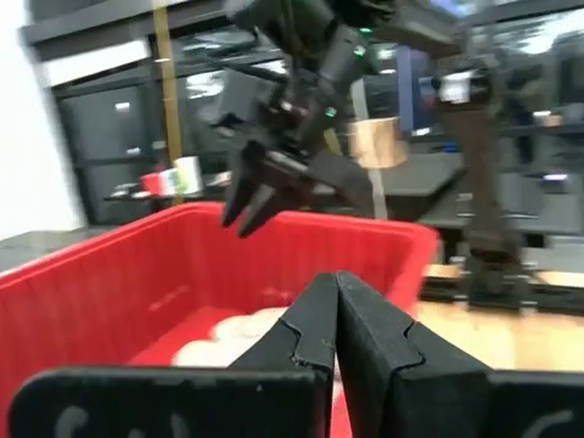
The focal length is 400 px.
The z-distance from the camera to the spot at pixel (425, 230) is 1.8 feet.
The spot at pixel (218, 187) has a depth from the camera of 8.2 feet.
The picture puts the spot at pixel (34, 40) at a depth of 14.7 feet.
The estimated depth of the spot at pixel (67, 85) from the camera is 15.4 feet.
The spot at pixel (34, 40) lies at a distance from the spot at pixel (503, 41) of about 16.0 feet.
The z-distance from the camera to the spot at pixel (121, 20) is 13.3 feet.
